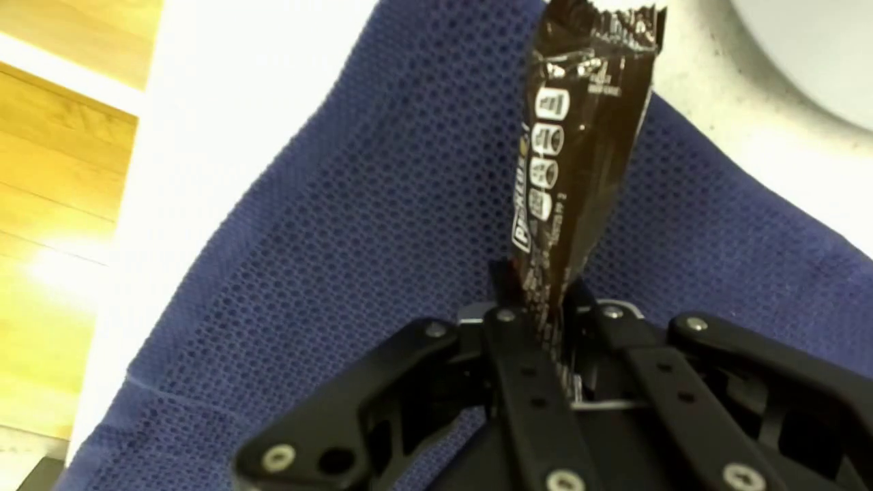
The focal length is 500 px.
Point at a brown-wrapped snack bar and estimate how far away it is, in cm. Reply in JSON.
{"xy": [595, 46], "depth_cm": 10.7}
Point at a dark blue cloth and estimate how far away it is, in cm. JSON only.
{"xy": [352, 246], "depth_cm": 20.5}
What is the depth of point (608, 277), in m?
0.215
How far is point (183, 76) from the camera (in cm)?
17.7
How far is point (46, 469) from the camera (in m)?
1.333
